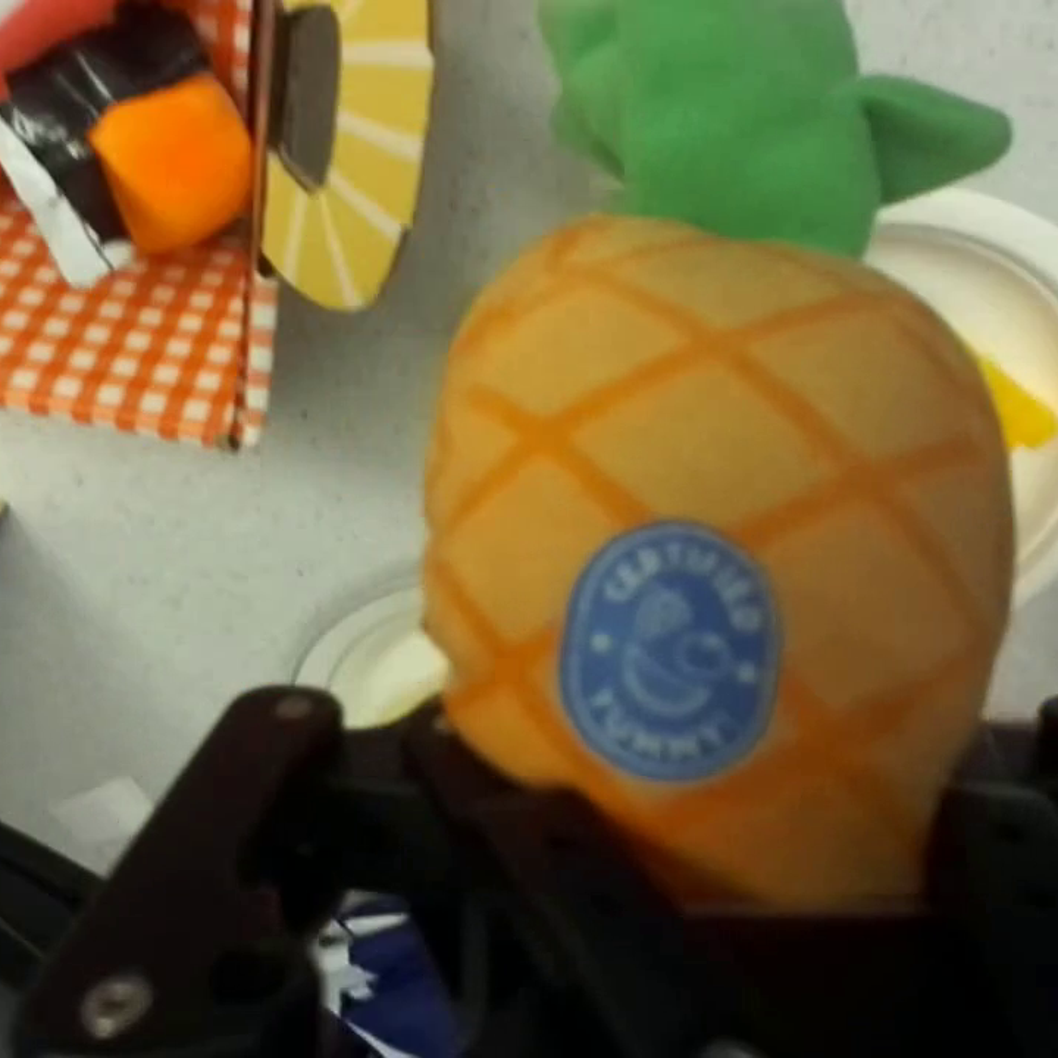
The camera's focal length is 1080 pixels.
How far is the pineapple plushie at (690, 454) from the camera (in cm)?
11.5
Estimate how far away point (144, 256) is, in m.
0.297
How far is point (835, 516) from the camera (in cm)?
10.4
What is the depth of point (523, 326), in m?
0.119
